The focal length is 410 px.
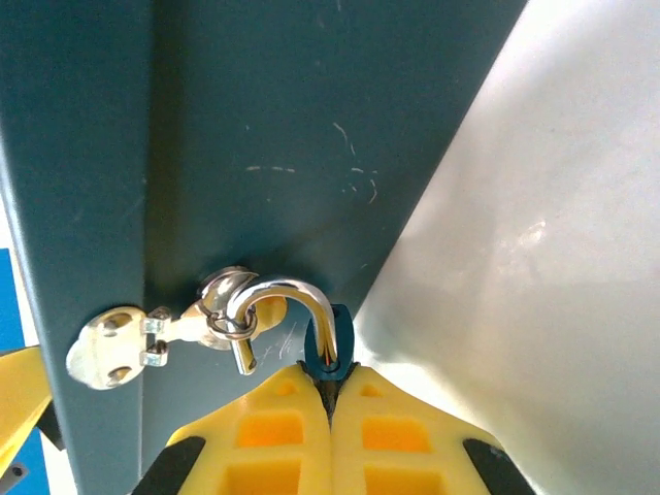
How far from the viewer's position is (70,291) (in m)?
0.06

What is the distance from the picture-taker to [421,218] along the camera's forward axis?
9.3cm

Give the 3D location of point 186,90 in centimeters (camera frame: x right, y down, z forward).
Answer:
(-1.9, -2.1, 5.4)

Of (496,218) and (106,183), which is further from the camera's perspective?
(496,218)

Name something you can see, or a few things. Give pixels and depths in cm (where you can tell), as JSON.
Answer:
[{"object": "box", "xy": [309, 124], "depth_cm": 6.6}, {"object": "flat silvery plate", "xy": [103, 351], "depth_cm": 7.1}, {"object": "small metal ring", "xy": [229, 334]}, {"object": "padlock", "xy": [322, 315], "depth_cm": 8.3}, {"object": "pale table", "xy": [536, 258], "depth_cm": 7.2}]

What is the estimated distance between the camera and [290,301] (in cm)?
9.6

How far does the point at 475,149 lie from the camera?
79 millimetres

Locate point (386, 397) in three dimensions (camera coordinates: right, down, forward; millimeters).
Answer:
(11, 29, 77)

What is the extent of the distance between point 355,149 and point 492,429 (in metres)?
0.07

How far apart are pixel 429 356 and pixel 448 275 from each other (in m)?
0.02

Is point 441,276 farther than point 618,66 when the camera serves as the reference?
Yes

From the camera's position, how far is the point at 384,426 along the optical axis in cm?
7.2

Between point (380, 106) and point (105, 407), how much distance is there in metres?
0.08

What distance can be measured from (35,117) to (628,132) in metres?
0.08

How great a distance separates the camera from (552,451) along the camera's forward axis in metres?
0.07

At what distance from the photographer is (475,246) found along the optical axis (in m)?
0.08

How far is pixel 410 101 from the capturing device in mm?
72
